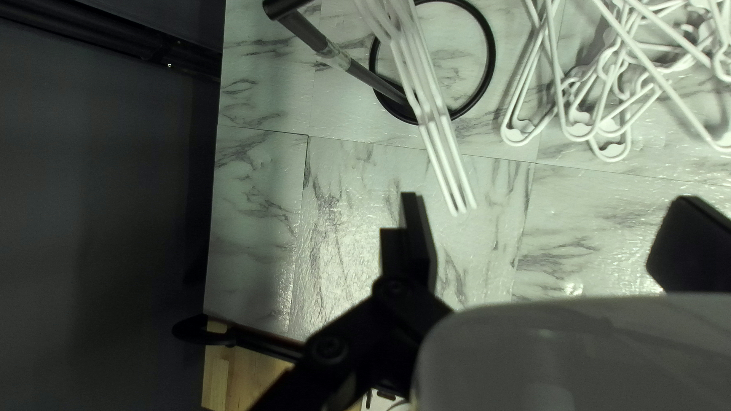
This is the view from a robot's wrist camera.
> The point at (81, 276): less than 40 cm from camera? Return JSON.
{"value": false}
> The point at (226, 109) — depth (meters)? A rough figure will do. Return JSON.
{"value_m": 0.64}
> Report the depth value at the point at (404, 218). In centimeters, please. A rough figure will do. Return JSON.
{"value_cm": 13}
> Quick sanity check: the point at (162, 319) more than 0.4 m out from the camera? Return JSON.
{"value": true}
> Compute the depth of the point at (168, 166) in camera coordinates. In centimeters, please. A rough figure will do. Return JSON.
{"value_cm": 71}
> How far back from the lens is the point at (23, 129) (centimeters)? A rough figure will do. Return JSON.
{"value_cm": 50}
